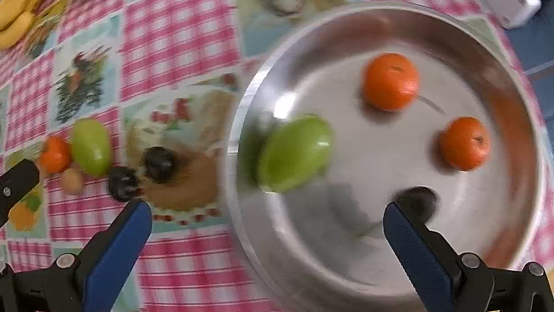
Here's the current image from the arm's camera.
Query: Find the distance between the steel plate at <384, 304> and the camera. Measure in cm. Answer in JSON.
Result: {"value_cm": 14.2}
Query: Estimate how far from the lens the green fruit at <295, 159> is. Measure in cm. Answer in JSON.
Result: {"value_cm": 16.1}
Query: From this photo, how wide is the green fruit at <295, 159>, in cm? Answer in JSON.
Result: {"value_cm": 5.2}
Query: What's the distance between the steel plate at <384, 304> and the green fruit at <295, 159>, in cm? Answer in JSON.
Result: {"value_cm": 11.8}
